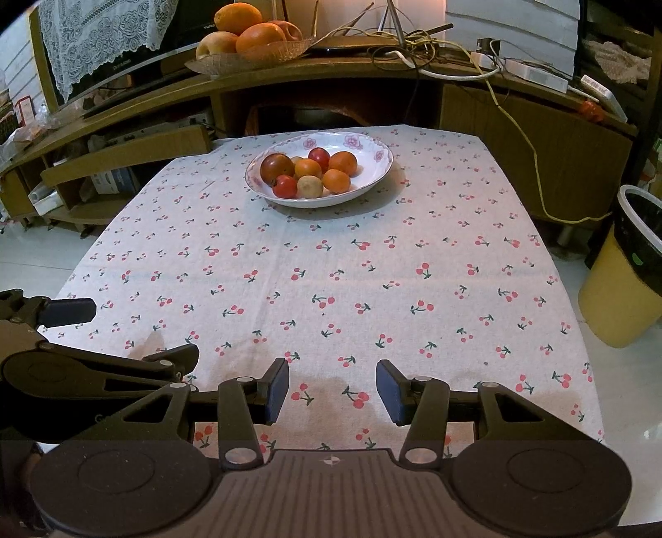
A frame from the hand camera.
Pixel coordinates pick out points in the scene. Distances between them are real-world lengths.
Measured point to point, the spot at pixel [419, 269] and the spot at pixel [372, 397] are 126 millimeters apart.
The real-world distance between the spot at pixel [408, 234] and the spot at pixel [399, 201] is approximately 61 millimeters.
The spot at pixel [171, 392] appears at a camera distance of 80 millimeters.
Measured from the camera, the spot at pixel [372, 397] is 197 millimeters away.
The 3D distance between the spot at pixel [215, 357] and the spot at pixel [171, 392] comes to 156 millimeters.
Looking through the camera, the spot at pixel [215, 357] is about 227 millimeters away.
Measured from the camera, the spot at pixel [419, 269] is 268 millimeters away.
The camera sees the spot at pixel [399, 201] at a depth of 339 millimeters.
